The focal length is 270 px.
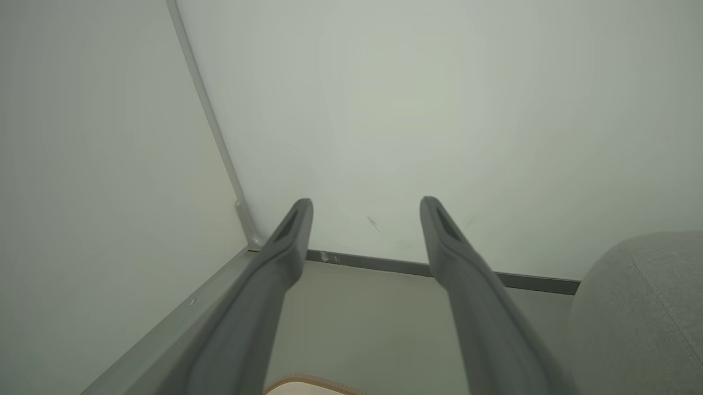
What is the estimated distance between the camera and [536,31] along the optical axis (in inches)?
18.78

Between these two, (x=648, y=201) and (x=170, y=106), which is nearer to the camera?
(x=648, y=201)

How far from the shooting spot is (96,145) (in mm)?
599

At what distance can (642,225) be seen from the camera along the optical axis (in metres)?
0.56

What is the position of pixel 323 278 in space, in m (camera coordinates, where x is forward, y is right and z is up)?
(0.942, -0.100, -0.203)

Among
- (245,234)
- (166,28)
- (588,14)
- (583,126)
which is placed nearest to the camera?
(588,14)

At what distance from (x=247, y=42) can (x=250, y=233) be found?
0.62 metres

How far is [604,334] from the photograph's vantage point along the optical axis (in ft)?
1.12

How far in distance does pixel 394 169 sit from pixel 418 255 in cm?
27.5

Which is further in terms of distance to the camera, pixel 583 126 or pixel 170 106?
pixel 170 106

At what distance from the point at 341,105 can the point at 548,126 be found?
1.509 ft

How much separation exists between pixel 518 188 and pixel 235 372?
70.3cm

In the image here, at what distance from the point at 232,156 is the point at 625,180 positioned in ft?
3.42

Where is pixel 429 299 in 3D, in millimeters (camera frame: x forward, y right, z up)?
(783, 220, -229)

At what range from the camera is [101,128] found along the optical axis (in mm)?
606

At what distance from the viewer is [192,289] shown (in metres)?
0.82

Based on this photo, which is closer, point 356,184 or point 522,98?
point 522,98

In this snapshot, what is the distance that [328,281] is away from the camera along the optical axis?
92.1 cm

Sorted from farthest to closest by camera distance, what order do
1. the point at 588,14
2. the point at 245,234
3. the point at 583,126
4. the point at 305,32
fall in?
1. the point at 245,234
2. the point at 305,32
3. the point at 583,126
4. the point at 588,14

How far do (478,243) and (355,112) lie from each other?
18.45 inches

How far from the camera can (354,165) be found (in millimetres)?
755

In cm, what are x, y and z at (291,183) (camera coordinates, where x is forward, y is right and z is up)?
(87.0, -19.6, 11.7)

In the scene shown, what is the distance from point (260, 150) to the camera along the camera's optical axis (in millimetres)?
855
